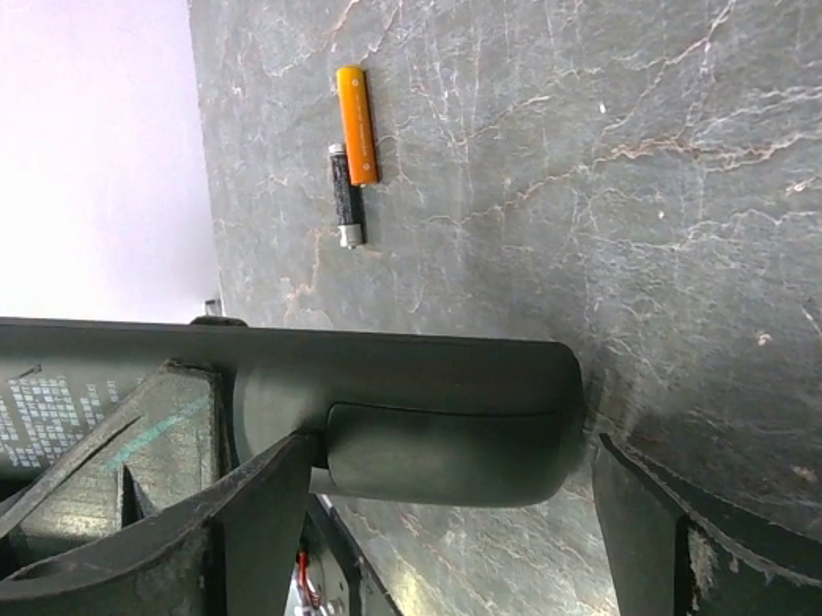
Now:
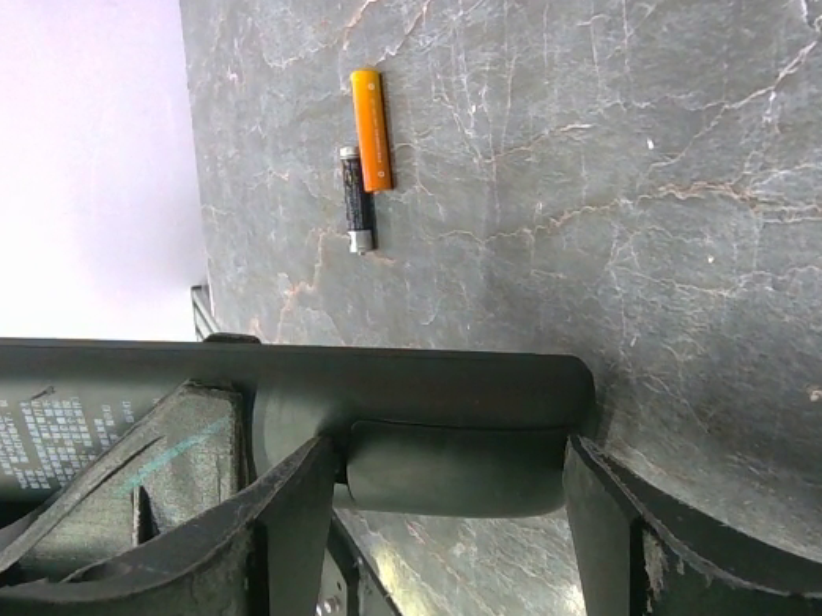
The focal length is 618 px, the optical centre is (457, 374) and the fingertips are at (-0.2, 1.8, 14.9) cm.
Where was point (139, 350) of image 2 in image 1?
[123, 330]
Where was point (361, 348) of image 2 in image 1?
[343, 332]
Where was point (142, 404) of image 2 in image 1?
[126, 383]
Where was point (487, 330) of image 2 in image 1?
[466, 311]
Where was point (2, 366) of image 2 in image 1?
out of view
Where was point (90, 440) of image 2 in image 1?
[77, 419]
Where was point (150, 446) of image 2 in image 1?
[131, 425]
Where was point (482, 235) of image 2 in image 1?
[458, 217]
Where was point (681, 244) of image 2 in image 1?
[634, 203]
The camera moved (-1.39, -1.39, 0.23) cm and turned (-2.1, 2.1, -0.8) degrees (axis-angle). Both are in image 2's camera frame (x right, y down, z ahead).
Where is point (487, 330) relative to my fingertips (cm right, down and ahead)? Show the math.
In image 1: (466, 311)
Lens distortion: small
With the camera's turn undone = (466, 311) rotated by (2.1, -2.1, 0.8) degrees = (444, 288)
Disparity in x = 444 - 487 = -43 px
Pixels from centre = 444 - 457 = -13 px
Depth = (focal length * move right - pixels from centre * move ahead) / disparity = (618 * (-1.39) - (-13) * 0.23) / (-43) = (-859.02 - (-2.99)) / (-43) = -856.03 / (-43) = 19.9 cm
Right of the camera = (x - centre x) * depth / focal length = (487 - 457) * 19.9 / 618 = 1.0 cm
Down from the camera = (y - centre y) * depth / focal length = (330 - 374) * 19.9 / 618 = -1.4 cm
From the fingertips = (right, down, depth) - fingertips = (1.0, -1.4, 19.9) - (-0.2, 1.8, 14.9) = (1.2, -3.2, 5.0) cm
Between the fingers? no
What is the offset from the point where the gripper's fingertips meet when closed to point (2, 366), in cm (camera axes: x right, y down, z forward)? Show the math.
In image 1: out of view, so can't triangulate
Estimated depth ~ 14.6 cm
Right of the camera ~ -10.9 cm
Down from the camera ~ -0.2 cm
From the fingertips = (right, down, depth) - fingertips = (-10.9, -0.2, 14.6) - (-0.2, 1.8, 14.9) = (-10.7, -2.0, -0.3) cm
Between the fingers? no
